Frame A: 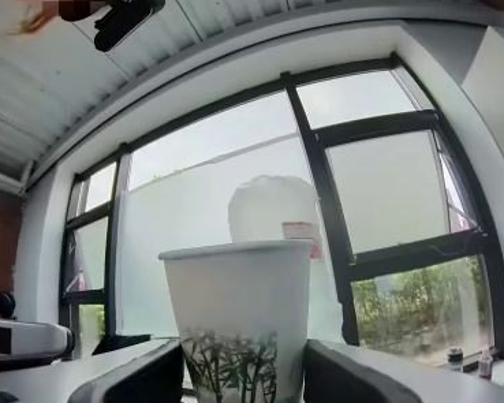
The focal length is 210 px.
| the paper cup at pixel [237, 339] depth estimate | 2.4 inches |
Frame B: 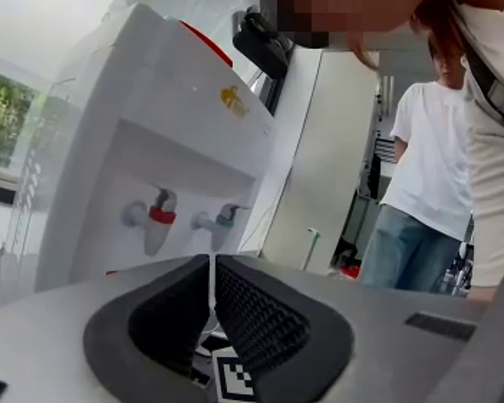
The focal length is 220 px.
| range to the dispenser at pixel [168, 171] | 7.7 inches |
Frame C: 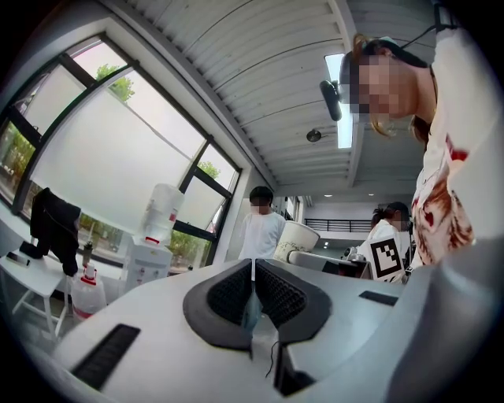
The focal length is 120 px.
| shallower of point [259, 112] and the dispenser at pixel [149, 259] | the dispenser at pixel [149, 259] |
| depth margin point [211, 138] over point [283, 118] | 10.3 inches |
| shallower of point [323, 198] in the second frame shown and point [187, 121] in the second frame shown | point [187, 121] in the second frame shown |
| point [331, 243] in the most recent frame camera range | 243.5 inches |
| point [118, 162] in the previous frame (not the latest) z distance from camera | 5.9 inches |
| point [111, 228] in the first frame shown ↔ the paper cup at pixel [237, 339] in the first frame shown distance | 78.8 inches |
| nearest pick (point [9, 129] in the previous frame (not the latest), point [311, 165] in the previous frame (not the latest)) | point [9, 129] in the previous frame (not the latest) |
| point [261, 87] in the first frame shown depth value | 65.7 inches |
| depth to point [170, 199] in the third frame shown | 32.6 inches |
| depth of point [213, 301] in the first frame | 2.5 inches |
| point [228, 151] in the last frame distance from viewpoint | 82.9 inches |
